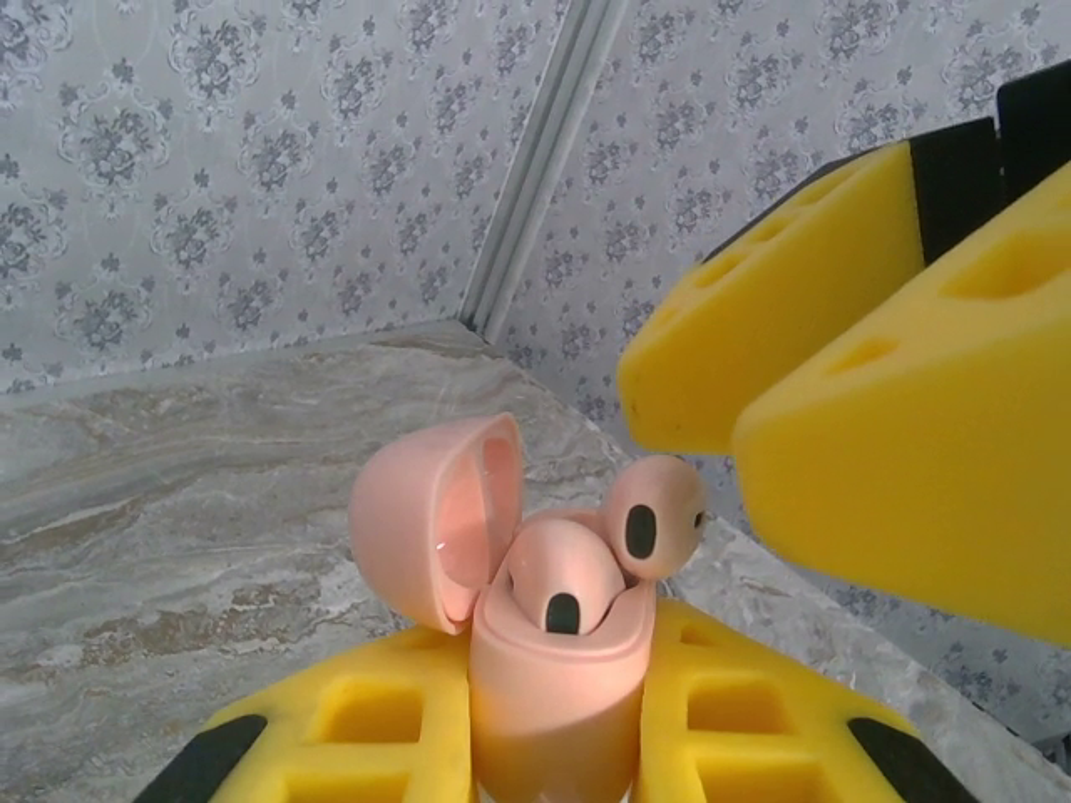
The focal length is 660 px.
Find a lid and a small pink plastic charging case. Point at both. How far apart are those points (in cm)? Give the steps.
Lid: pixel (437, 497), depth ≈ 7.0 cm
Small pink plastic charging case: pixel (556, 698), depth ≈ 6.5 cm
Gap across the image ≈ 2.3 cm
Depth gap = 7.0 − 6.5 = 0.5 cm
Total distance = √(gap across the image² + depth gap²) = √(2.3² + 0.5²) = 2.4 cm
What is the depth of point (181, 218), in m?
0.480
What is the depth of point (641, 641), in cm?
6.9
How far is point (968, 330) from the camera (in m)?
0.051
